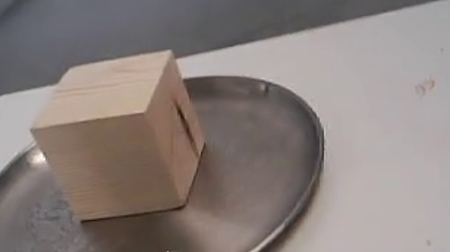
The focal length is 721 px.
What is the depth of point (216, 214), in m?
0.47
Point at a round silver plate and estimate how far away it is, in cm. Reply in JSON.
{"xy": [248, 154], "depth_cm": 51.7}
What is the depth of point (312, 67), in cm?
59.5
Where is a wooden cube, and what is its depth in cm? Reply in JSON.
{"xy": [118, 133], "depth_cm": 45.2}
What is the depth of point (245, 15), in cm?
92.7
